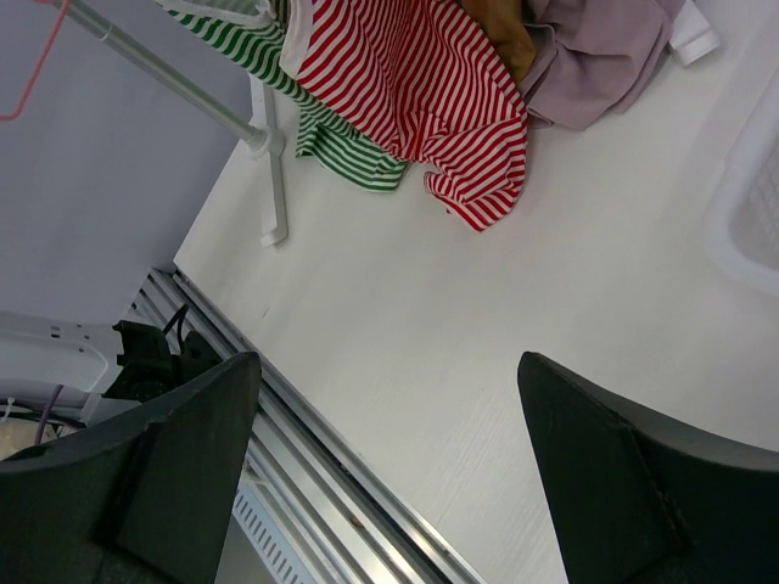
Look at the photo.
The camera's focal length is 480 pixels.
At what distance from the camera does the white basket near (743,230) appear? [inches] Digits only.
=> 10.8
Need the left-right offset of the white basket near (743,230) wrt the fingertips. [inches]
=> 8.1 to the right
